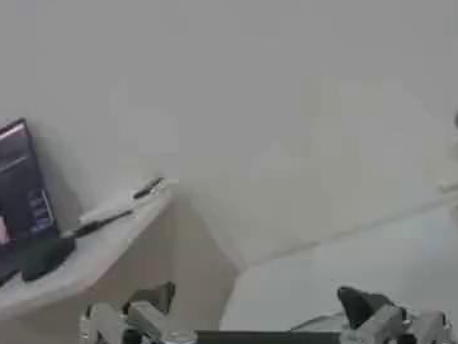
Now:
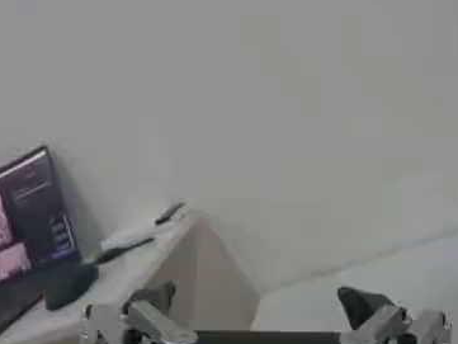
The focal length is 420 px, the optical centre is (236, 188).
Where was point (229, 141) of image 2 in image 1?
[208, 115]
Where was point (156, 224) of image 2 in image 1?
[135, 198]
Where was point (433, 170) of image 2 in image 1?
[409, 146]
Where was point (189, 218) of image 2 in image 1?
[168, 193]
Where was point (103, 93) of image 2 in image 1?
[81, 65]
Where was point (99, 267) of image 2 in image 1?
[77, 240]
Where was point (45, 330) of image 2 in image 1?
[22, 300]
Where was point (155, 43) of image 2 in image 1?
[134, 14]
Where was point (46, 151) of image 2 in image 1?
[24, 124]
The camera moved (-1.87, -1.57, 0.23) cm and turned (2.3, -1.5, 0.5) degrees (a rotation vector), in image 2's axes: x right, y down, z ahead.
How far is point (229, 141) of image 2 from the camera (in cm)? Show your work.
In image 1: (208, 115)
Lens distortion: small
With the camera's turn undone = (208, 115) rotated by (-2.3, 1.5, -0.5) degrees = (219, 133)
Parallax in x = 219 - 229 = -10 px
Pixels from centre = 219 - 236 = -17 px
Depth = (focal length × move right - pixels from centre × move ahead) / parallax = (420 × (-1.87) - (-17) × 0.23) / (-10) = (-785.4 - (-3.91)) / (-10) = -781.49 / (-10) = 78.1 cm
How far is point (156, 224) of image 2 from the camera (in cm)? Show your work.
In image 1: (135, 198)
Lens distortion: small
With the camera's turn undone = (135, 198) rotated by (-2.3, 1.5, -0.5) degrees = (147, 216)
Parallax in x = 147 - 156 = -9 px, too small to triangulate
Estimated depth ≈ 77.1 cm
